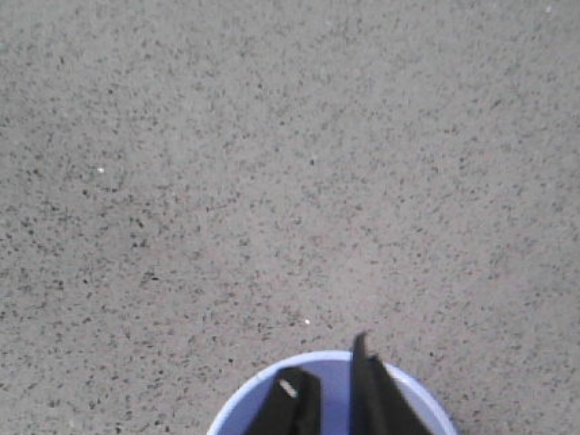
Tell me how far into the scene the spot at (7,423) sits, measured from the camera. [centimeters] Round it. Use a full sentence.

From the lens, the spot at (7,423) is about 31 cm away.

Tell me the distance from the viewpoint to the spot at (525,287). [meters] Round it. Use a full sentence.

Looking through the camera, the spot at (525,287) is about 0.33 m away.

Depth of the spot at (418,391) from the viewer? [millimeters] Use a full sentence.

The spot at (418,391) has a depth from the camera of 208 mm.

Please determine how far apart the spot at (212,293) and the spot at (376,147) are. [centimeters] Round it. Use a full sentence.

Taking depth into account, the spot at (212,293) and the spot at (376,147) are 13 cm apart.

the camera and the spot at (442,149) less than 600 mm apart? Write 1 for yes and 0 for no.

1

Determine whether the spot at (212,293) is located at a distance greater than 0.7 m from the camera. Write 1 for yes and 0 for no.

0

